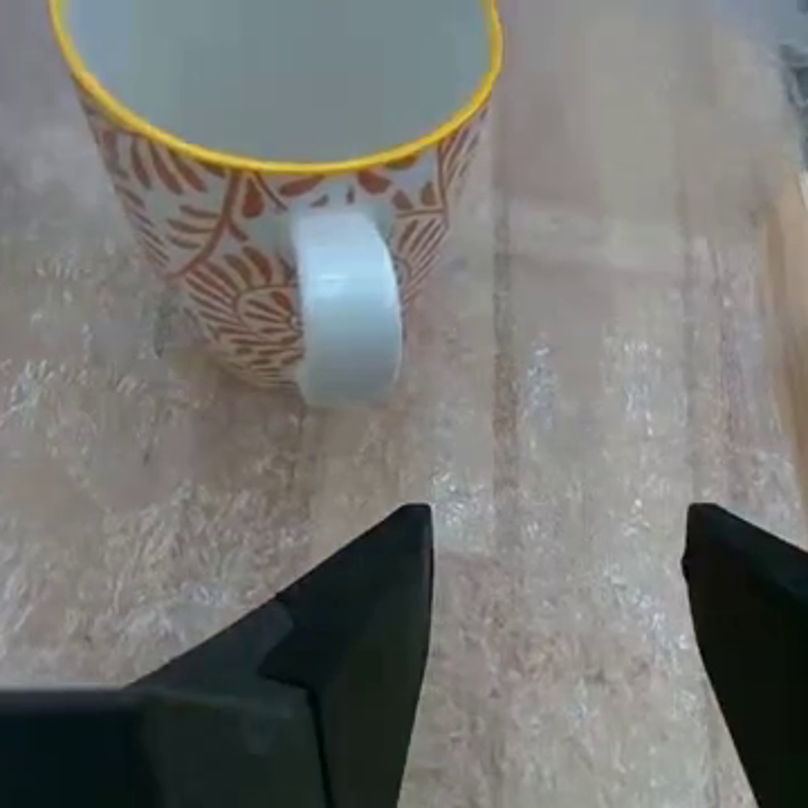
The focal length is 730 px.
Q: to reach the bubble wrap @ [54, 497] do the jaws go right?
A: no
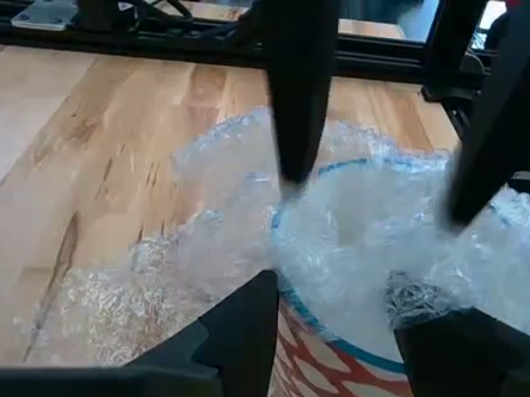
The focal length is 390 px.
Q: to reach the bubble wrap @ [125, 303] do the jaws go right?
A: no
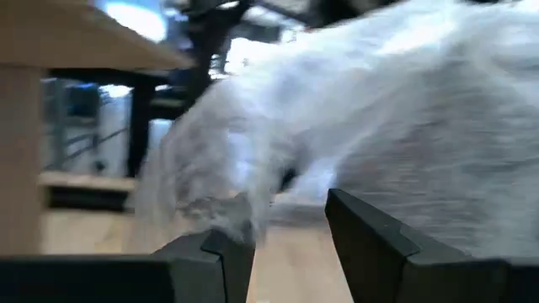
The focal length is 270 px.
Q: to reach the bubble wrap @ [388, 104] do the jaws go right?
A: yes
